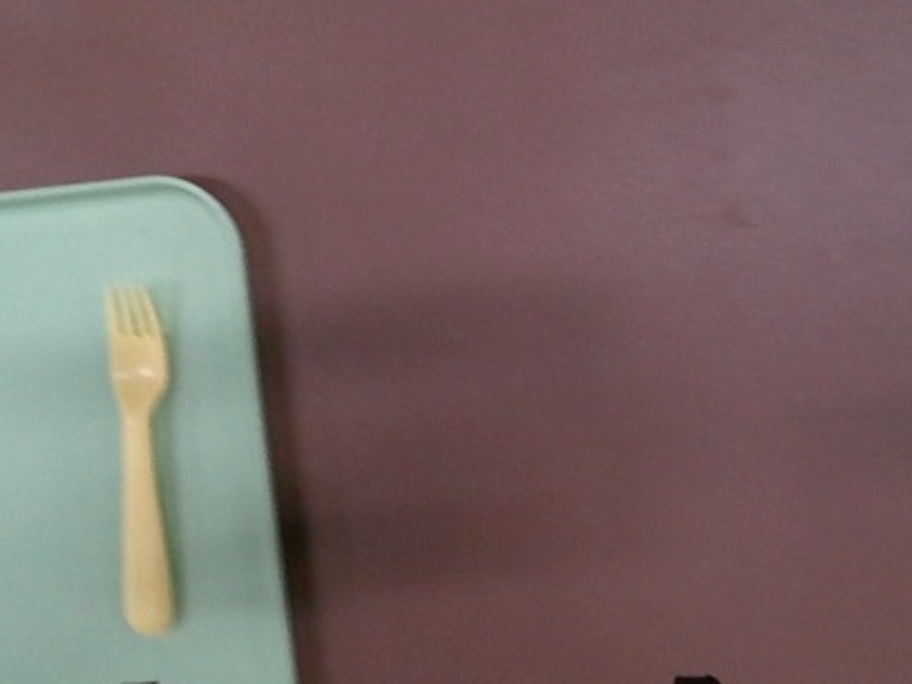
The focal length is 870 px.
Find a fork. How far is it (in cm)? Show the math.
Position in the image: (137, 334)
Edges: (134, 286), (154, 634)
Size in the image = √((154 - 134)² + (634 - 286)²) = 349 px
Physical size ≈ 15.9 cm
Distance = focal length · physical size / size in the image = 870 · 15.9 / 349 = 39.6 cm
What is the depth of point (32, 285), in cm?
38.1
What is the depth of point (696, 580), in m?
0.37
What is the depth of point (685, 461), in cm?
36.1
